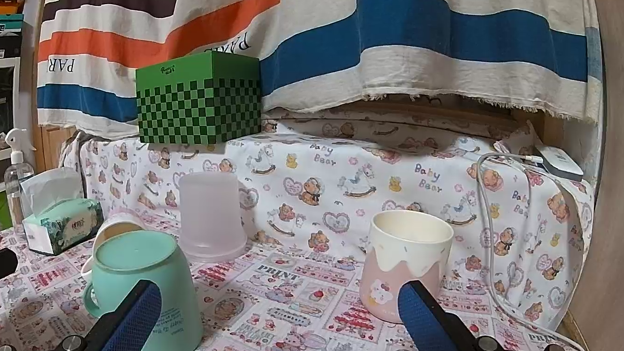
Taking its longest dimension, the frosted plastic cup measures about 12.4 cm.
Of the teal mug and the frosted plastic cup, the one nearer the lens is the teal mug.
The real-world width of the frosted plastic cup is close to 8.4 cm.
